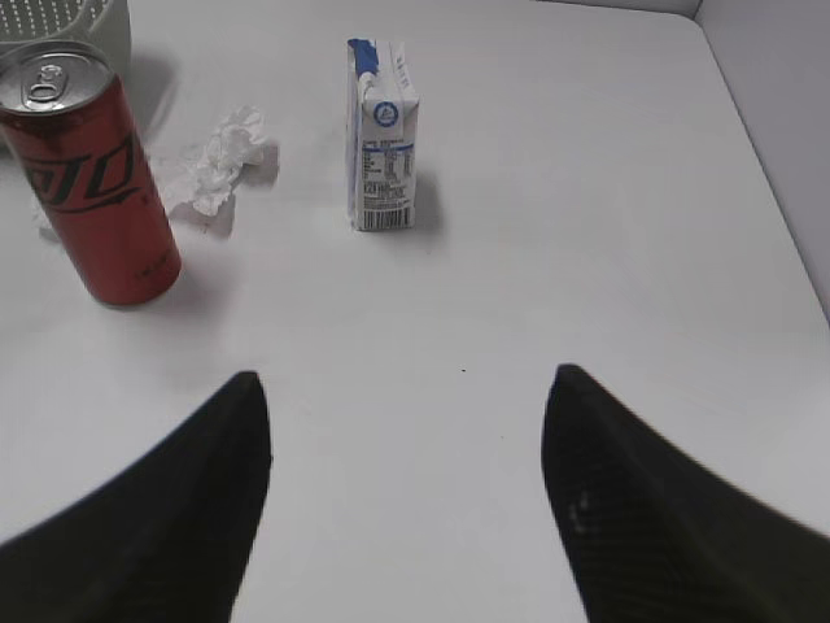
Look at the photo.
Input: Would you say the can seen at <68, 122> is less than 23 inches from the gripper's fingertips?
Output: Yes.
